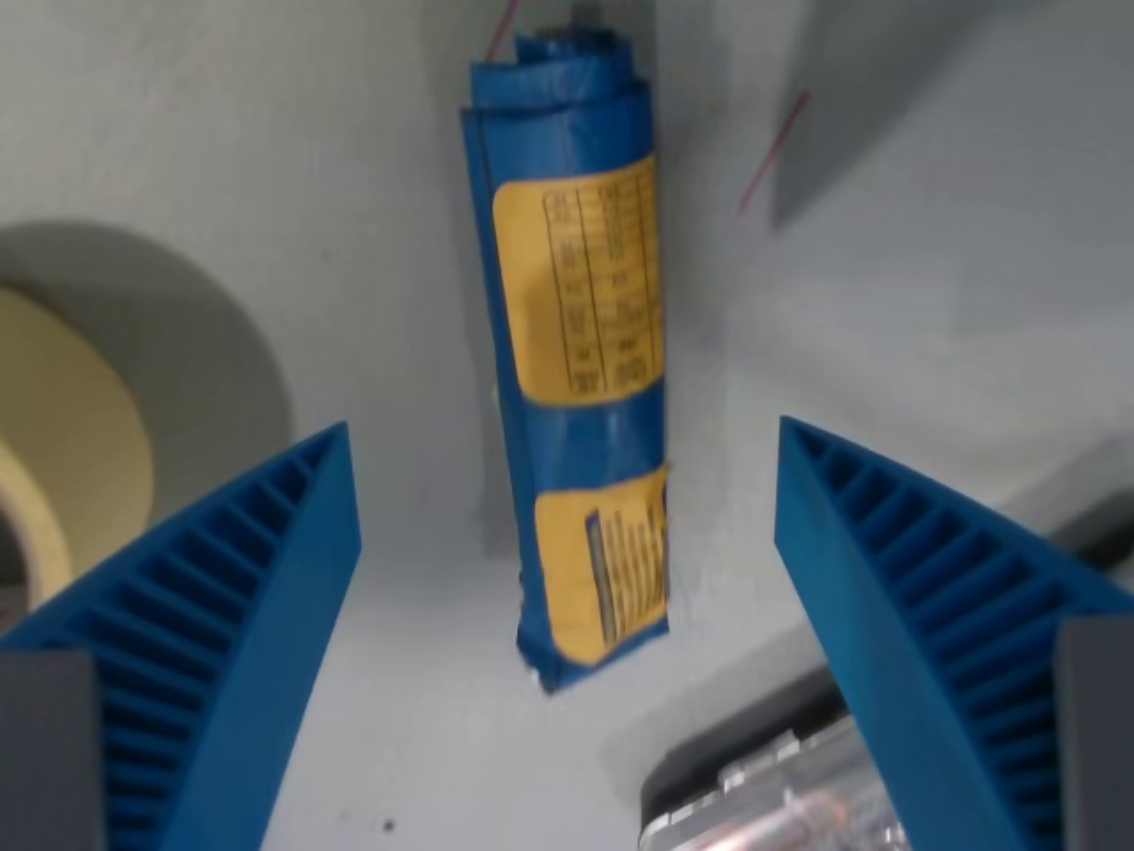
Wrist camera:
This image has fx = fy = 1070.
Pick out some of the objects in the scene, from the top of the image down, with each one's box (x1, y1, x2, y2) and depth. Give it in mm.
- blue rolled wrapper: [462, 28, 668, 690], 205 mm
- beige tape roll: [0, 289, 154, 608], 235 mm

